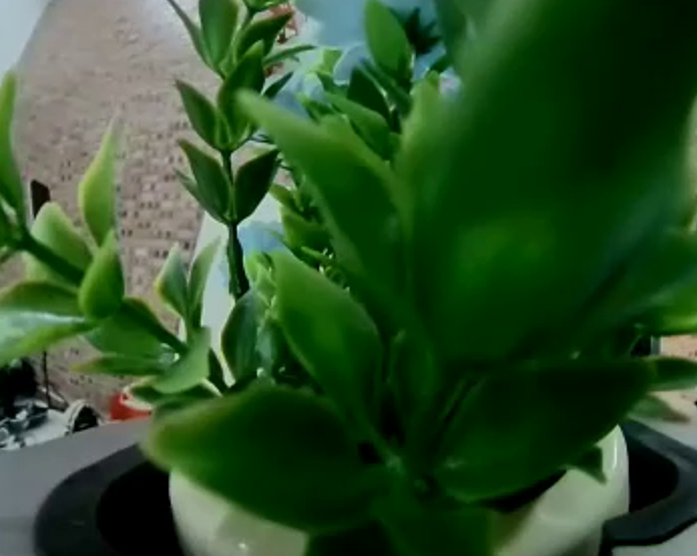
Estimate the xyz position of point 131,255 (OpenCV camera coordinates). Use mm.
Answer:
(-1412, -127, 1813)

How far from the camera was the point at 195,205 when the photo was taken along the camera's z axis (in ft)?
5.658

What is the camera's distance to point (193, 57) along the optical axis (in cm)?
177.0

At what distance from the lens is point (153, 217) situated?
1.783 metres

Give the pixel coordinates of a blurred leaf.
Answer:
[589, 11]

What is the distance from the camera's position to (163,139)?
1.786 meters

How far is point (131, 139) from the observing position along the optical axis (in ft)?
6.038

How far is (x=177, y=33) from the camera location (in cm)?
181.2

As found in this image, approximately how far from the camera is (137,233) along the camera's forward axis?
5.924 ft

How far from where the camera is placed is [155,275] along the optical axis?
1776 mm

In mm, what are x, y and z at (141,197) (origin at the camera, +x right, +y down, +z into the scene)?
(-1363, -501, 1805)
